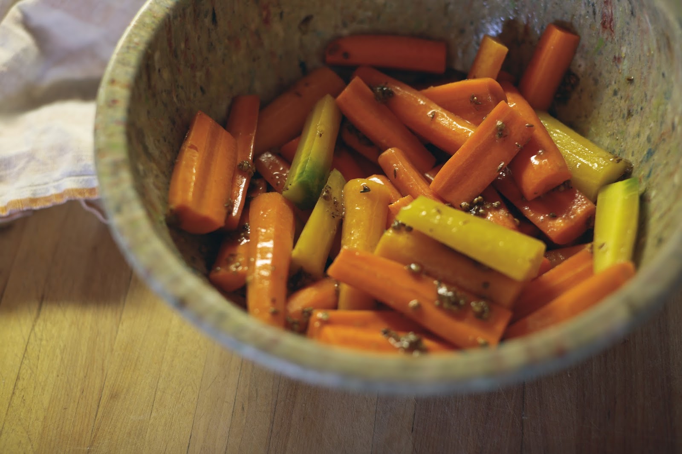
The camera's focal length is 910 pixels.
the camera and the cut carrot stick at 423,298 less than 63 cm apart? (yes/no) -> yes
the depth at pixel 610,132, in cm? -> 41.9 cm
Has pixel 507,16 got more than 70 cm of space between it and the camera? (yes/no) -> no
